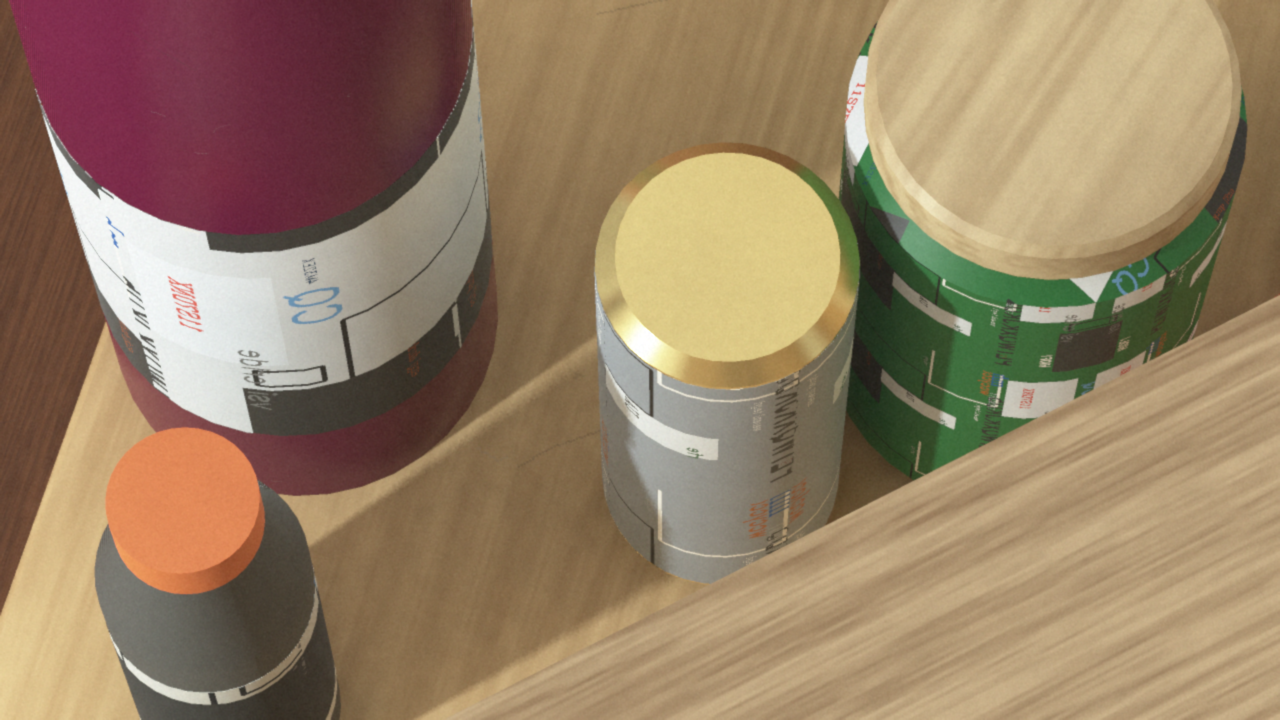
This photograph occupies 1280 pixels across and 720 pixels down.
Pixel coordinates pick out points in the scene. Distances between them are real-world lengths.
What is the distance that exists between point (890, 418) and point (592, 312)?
8.3cm

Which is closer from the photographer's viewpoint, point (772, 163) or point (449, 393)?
point (772, 163)

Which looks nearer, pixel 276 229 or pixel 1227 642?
pixel 1227 642

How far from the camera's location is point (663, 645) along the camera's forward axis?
0.72 metres

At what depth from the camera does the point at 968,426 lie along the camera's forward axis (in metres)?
1.02

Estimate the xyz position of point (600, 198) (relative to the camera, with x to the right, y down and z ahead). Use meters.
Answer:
(-0.009, -0.037, 1.096)

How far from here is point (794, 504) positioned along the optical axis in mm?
1022

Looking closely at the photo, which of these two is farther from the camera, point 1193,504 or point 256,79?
point 256,79

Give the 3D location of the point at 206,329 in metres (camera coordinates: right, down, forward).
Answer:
(-0.089, -0.006, 0.979)

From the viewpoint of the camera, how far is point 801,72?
1.11m

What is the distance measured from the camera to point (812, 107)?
3.622 feet

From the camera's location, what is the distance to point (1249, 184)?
43.18 inches

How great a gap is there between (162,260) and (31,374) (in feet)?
3.10

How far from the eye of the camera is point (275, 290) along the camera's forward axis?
3.129 feet

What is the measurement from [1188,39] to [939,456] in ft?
0.44

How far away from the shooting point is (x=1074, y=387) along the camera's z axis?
3.262 ft

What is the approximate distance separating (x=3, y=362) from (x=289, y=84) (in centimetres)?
103.9
